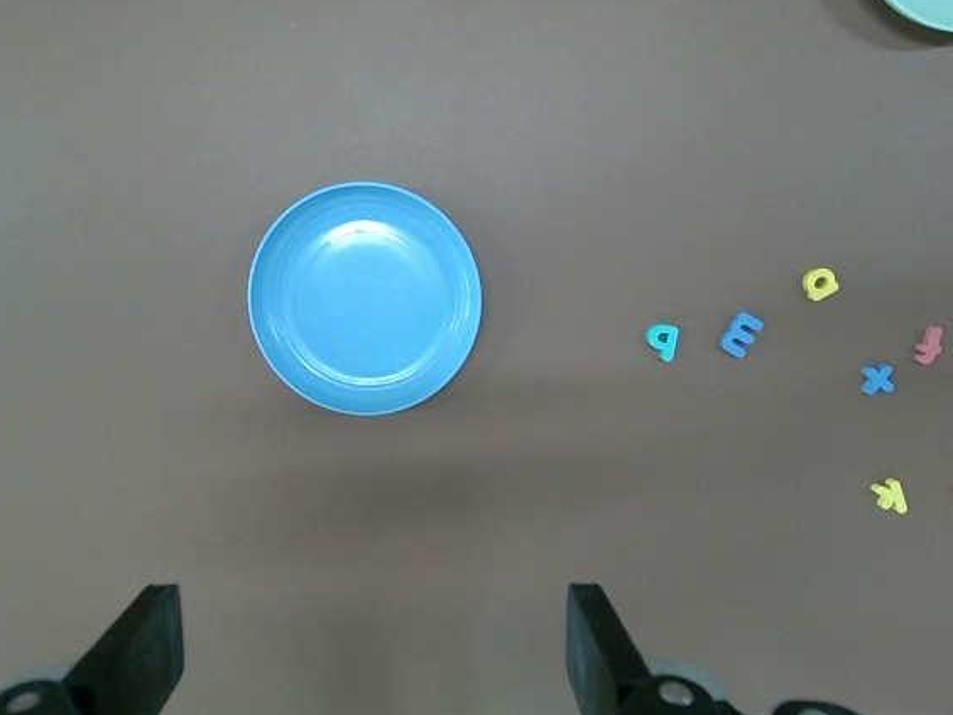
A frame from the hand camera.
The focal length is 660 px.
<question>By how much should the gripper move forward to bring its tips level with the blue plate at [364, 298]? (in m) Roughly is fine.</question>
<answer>0.42 m.</answer>
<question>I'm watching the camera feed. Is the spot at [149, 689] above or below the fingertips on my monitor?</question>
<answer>Below.</answer>
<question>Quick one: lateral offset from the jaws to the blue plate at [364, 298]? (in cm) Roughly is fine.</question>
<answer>Left: 4 cm.</answer>
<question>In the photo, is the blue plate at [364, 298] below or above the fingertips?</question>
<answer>Above.</answer>
